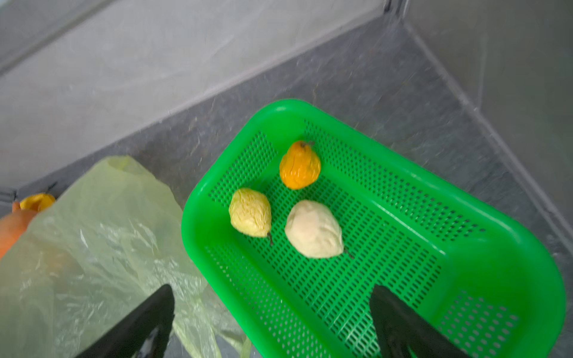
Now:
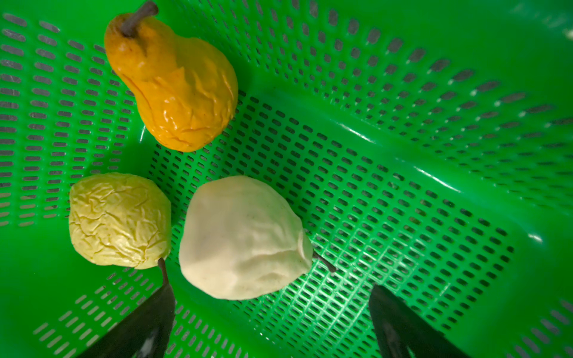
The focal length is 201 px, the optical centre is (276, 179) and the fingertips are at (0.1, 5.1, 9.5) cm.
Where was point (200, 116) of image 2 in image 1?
[307, 175]
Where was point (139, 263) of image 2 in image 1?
[260, 230]
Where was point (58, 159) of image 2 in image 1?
[237, 177]
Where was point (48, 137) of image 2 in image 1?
[241, 167]
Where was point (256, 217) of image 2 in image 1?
[325, 222]
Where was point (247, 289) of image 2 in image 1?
[318, 252]
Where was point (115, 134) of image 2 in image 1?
[255, 174]
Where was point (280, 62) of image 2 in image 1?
[340, 164]
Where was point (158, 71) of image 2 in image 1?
[304, 157]
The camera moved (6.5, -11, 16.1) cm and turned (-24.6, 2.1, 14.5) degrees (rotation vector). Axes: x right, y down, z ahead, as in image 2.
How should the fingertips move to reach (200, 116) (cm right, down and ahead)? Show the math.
Same point in image 1: (307, 175)
Lens distortion: small
Without the rotation = (307, 175) rotated by (24.6, -2.1, -14.5) degrees = (289, 75)
Disparity in x = 289 - 200 = 89 px
Pixels from centre = 289 - 276 = 13 px
Depth = (focal length · move right - pixels from centre · move ahead) / disparity = (201 · 6.5 - 13 · 16.1) / 89 = (1306.5 - 209.3) / 89 = 1097.2 / 89 = 12.3 cm
Right of the camera ≈ -4.7 cm
Down from the camera ≈ -3.6 cm
From the fingertips = (right, down, depth) - fingertips = (-4.7, -3.6, 12.3) - (0.1, 5.1, 9.5) = (-4.8, -8.7, 2.8) cm
Is that point where the fingertips would close? no
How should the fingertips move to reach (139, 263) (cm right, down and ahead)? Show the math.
Same point in image 1: (260, 230)
Lens distortion: small
Without the rotation = (260, 230) rotated by (24.6, -2.1, -14.5) degrees = (255, 146)
Disparity in y = 146 - 263 = -117 px
Pixels from centre = 146 - 179 = -33 px
Depth = (focal length · move down - pixels from centre · move ahead) / disparity = (201 · (-11) - (-33) · 16.1) / (-117) = (-2211 - (-531.3)) / (-117) = -1679.7 / (-117) = 14.4 cm
Right of the camera ≈ -9.8 cm
Down from the camera ≈ 5.7 cm
From the fingertips = (right, down, depth) - fingertips = (-9.8, 5.7, 14.4) - (0.1, 5.1, 9.5) = (-9.9, 0.6, 4.9) cm
Is that point where the fingertips would close? no
